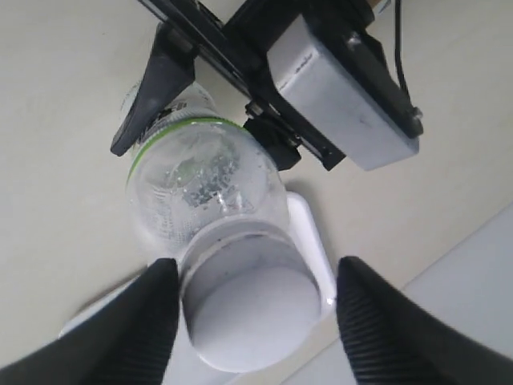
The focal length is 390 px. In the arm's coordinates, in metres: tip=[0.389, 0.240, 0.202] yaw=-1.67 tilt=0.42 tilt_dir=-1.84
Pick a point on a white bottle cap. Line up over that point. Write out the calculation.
White bottle cap: pixel (248, 318)
Going straight down, the gripper lands at: (260, 287)
Gap right in the image ~ -0.008 m
Gap up in the image ~ -0.003 m
Image right, in the arm's axes = (cos(yaw), sin(yaw)) = (cos(-1.67), sin(-1.67)) = (-0.099, -0.995)
Image up, in the arm's axes = (-sin(yaw), cos(yaw)) = (0.995, -0.099)
Move = gap right * image right + gap up * image up = -0.008 * (-0.099, -0.995) + (-0.003) * (0.995, -0.099) = (-0.002, 0.008) m
Target = tip + move = (0.389, 0.240) + (-0.002, 0.008) = (0.387, 0.248) m
Length of the move = sqrt((-0.002)**2 + 0.008**2) = 0.008 m
Already lined up (within 0.02 m)? 0.008 < 0.02, so yes
